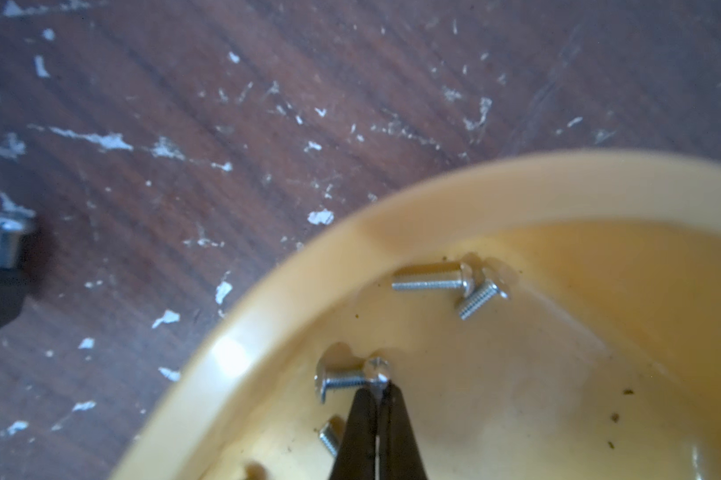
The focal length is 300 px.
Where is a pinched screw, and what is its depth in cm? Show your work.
Pixel: (375, 374)
Endpoints: (315, 382), (390, 377)
Apparent span = √((390 - 315)² + (382 - 377)²) = 75 px
Physical span ≈ 2.4 cm
Depth = focal length × physical span / apparent span = 300 × 2.4 / 75 = 9.6 cm
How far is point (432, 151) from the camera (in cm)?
8.9
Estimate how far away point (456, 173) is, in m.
0.090
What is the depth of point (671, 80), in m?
0.087
